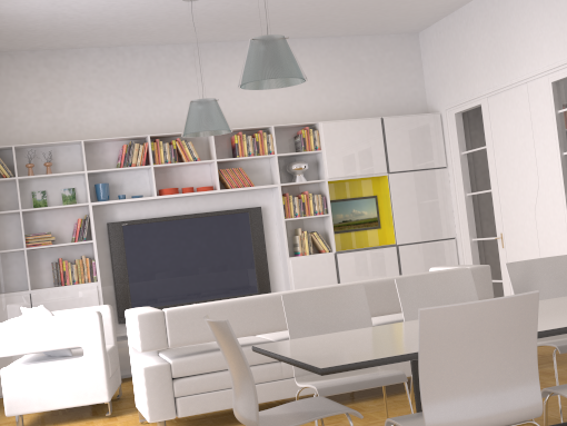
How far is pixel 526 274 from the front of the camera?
18.8 ft

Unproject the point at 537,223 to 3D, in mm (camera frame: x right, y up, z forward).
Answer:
(2480, -98, 9445)

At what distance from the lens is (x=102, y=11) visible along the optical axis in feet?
30.6

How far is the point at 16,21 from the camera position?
9399 mm

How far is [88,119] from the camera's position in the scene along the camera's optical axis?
425 inches

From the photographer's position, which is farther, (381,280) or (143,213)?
(143,213)

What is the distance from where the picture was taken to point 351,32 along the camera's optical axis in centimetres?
1139

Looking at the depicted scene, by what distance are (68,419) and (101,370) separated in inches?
21.9

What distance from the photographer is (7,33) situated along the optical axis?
9.85 meters

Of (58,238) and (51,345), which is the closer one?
(51,345)

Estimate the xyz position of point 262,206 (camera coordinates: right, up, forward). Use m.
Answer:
(-0.22, 0.07, 11.12)

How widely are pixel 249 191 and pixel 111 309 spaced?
9.03 ft

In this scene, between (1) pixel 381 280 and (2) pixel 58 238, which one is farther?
(2) pixel 58 238

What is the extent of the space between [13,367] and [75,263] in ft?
9.35

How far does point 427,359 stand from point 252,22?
741 centimetres

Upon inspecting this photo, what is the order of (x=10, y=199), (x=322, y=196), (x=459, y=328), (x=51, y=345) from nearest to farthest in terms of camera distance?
(x=459, y=328) < (x=51, y=345) < (x=10, y=199) < (x=322, y=196)

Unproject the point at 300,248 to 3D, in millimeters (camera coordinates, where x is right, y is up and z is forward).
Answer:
(195, -393, 10944)

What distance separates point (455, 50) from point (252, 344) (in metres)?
5.22

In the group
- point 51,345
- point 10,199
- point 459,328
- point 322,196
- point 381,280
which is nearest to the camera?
point 459,328

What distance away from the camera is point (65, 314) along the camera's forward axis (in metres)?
8.76

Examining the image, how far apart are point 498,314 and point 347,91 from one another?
829 centimetres

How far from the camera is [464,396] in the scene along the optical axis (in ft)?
11.4

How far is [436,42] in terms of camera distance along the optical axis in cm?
1133
